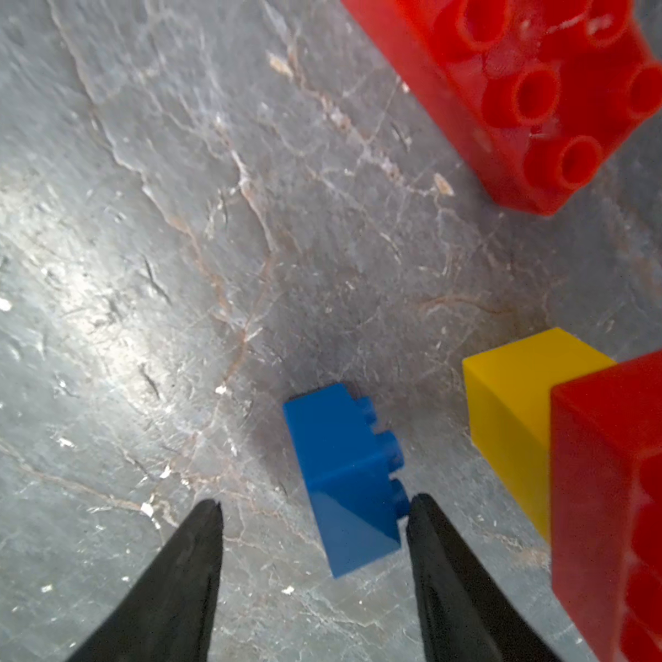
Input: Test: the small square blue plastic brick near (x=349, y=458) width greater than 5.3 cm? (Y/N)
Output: N
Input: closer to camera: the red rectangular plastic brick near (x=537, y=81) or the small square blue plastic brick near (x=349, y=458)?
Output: The red rectangular plastic brick is the nearer one.
